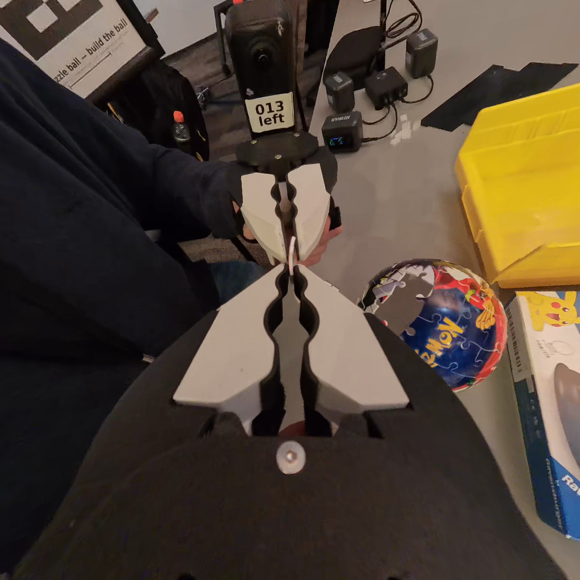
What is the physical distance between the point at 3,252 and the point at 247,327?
23.7 centimetres

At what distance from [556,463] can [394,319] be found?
6.26 inches

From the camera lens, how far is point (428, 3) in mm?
717

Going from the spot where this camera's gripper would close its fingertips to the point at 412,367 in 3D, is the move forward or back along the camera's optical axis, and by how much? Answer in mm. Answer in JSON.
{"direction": "back", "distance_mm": 79}

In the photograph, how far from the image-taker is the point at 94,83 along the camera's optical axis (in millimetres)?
468

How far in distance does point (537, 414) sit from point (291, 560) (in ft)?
0.900

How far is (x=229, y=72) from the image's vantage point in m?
2.885

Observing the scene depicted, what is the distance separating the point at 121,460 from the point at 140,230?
31.5cm

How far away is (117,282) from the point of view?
0.858 feet

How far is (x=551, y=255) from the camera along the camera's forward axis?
21.7cm

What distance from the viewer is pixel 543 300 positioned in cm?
23.4

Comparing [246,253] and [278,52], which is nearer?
[278,52]

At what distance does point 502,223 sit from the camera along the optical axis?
329mm

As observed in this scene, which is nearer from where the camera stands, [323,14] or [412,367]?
[412,367]

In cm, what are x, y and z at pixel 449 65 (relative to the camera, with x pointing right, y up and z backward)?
(35.9, 50.7, -54.9)

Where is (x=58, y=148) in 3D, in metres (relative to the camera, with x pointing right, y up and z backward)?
(-0.237, 0.145, -0.249)

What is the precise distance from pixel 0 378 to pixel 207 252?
4.801ft

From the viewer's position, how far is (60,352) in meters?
0.216

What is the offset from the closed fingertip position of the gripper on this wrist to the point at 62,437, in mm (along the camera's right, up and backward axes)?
(-189, -137, -49)

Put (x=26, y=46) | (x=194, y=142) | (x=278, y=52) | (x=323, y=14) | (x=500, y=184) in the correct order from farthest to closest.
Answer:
(x=323, y=14), (x=194, y=142), (x=26, y=46), (x=500, y=184), (x=278, y=52)

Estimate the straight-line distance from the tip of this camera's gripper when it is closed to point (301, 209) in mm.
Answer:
39

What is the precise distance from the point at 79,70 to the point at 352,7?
1.002 meters

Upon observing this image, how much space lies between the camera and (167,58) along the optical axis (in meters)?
4.149

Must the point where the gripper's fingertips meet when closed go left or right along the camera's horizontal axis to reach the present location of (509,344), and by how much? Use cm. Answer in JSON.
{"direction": "right", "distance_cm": 23.5}

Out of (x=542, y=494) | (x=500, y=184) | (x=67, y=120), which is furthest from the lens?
(x=500, y=184)

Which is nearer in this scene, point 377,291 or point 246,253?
point 377,291

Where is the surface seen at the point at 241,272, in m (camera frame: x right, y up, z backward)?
(-0.094, 0.035, -0.472)
